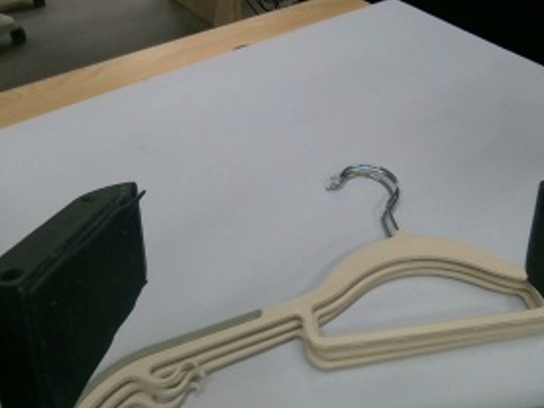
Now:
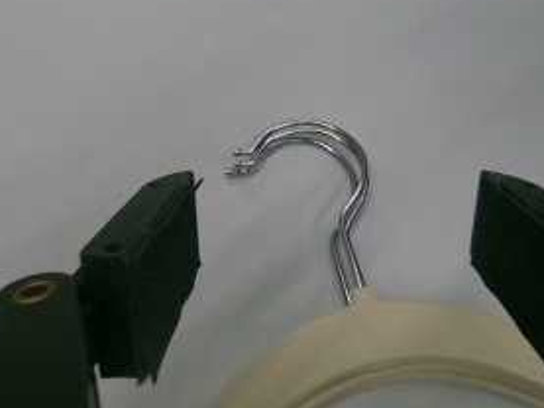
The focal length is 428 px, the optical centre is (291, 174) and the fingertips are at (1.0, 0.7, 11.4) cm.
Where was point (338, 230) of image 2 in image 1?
[385, 213]
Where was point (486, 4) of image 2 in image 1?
[465, 108]
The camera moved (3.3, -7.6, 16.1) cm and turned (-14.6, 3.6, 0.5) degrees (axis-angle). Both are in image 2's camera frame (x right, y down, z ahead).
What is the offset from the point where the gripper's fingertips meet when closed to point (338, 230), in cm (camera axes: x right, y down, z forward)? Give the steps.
In image 1: (385, 213)
Lens distortion: small
With the camera's turn undone = (385, 213) rotated by (14.6, -3.6, -0.5) degrees = (358, 103)
Disparity in y = 103 − 230 = -127 px
Pixels from centre = 103 − 174 = -71 px
Depth = (focal length × move down − pixels from centre × move ahead) / disparity = (428 × (-7.6) − (-71) × 16.1) / (-127) = (-3252.8 − (-1143.1)) / (-127) = -2109.7 / (-127) = 16.6 cm
Right of the camera = (x − centre x) × depth / focal length = (338 − 291) × 16.6 / 428 = 1.8 cm
Down from the camera = (y − centre y) × depth / focal length = (230 − 174) × 16.6 / 428 = 2.2 cm
Offset = (right, down, depth) − fingertips = (1.8, 2.2, 16.6) − (1.0, 0.7, 11.4) = (0.8, 1.5, 5.2) cm
If I closed now, would that point be between the fingertips? no
